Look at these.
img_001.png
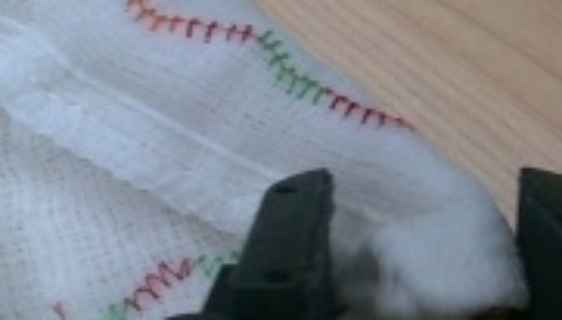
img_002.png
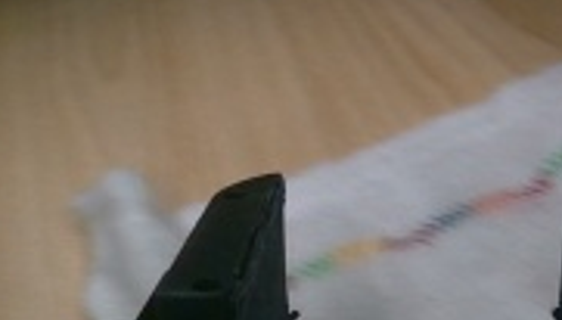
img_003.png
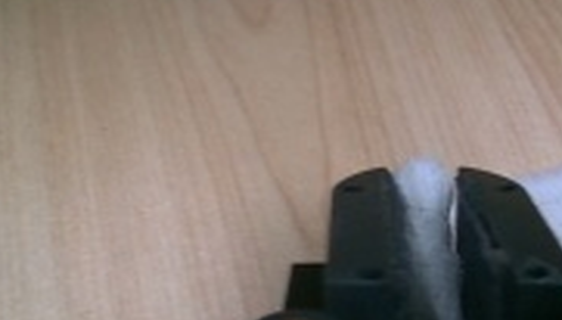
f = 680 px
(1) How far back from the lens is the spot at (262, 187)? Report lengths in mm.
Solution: Depth: 120 millimetres.
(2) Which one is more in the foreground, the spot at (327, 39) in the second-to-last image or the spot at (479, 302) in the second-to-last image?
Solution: It's the spot at (479, 302) in the second-to-last image.
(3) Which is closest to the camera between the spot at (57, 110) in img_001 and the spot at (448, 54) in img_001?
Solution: It looks like the spot at (57, 110) in img_001 is nearer.
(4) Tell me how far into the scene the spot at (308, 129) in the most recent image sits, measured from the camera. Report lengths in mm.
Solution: Roughly 125 millimetres.
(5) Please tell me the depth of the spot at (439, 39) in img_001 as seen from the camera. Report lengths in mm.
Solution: That's 138 millimetres.
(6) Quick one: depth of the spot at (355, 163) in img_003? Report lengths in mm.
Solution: Its depth is about 121 millimetres.
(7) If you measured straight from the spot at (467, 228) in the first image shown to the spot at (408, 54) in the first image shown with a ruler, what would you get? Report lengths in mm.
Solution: Straight line: 57 millimetres.
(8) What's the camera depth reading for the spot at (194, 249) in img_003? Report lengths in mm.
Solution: Maybe 115 millimetres.
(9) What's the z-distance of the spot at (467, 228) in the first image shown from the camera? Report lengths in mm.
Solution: It's roughly 89 millimetres from the lens.
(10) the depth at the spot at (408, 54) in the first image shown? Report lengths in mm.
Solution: Somewhere near 137 millimetres.
